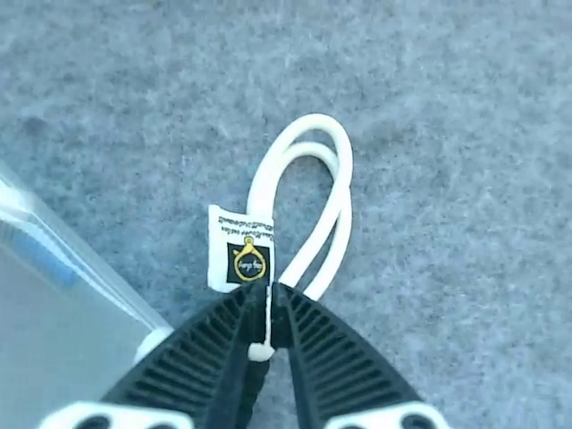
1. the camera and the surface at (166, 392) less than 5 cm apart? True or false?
false
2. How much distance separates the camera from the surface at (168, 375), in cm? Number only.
8.5
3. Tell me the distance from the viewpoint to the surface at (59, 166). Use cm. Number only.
16.4
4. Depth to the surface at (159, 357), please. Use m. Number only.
0.090
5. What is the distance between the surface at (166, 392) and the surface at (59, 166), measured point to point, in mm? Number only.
122
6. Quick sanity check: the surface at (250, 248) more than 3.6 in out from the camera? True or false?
true
